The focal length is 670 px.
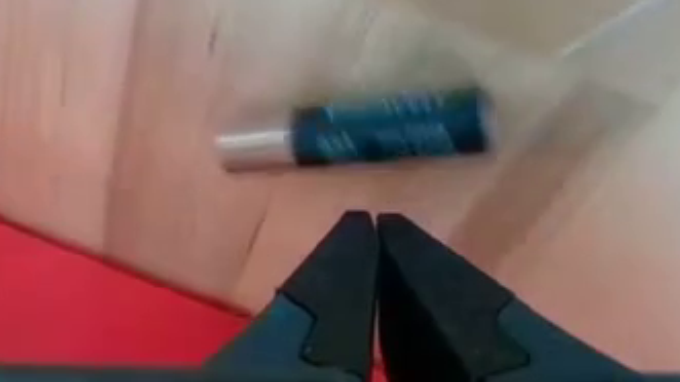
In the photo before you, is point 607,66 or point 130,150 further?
point 130,150

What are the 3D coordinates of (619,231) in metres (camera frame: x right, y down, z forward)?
(0.045, 0.006, 0.111)

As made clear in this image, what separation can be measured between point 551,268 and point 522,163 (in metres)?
0.02

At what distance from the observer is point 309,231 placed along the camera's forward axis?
0.409ft

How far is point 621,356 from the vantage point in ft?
0.43

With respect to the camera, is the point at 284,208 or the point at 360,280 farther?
the point at 284,208

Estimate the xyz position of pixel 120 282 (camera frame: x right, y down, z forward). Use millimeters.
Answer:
(-47, 19, 140)

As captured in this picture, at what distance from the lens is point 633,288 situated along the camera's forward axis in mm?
118

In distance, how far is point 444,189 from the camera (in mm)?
112

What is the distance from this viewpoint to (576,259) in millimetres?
117

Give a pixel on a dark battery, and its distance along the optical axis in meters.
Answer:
(354,132), 0.101 meters

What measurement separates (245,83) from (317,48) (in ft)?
0.05

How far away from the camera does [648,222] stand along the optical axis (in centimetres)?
10.9

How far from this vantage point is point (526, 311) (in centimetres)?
7.6

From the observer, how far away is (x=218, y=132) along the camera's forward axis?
114mm

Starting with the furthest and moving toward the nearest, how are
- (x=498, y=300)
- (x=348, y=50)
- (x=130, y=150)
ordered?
1. (x=130, y=150)
2. (x=348, y=50)
3. (x=498, y=300)

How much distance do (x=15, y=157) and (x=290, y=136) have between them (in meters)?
0.06
